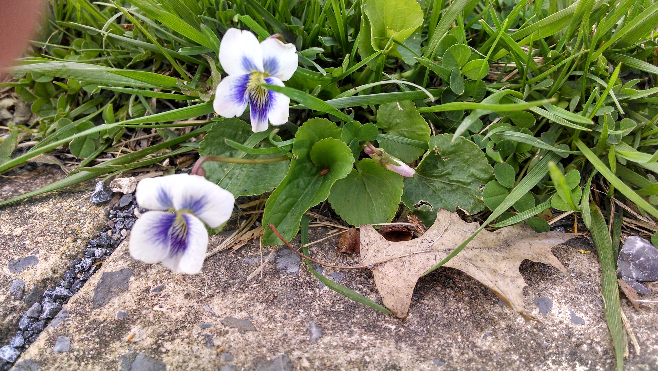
Prompt: What's your best estimate of how long the dead brown leaf fragment seen at 471,261 is, in centimeters? A rough figure will do. Number only.
Response: 7

Prompt: Does the white violet flower seen at 177,220 fit in 1 cm of space side to side?
Response: no

Prompt: How far apart, point to point, are the small gray stone seen at 110,286 and the white violet flower seen at 177,220, in centimeters? A rough figure will do. Number only.
Response: 4

Prompt: I want the one farther from the camera, the white violet flower seen at 177,220 or the green grass blade seen at 508,201.
Response: green grass blade

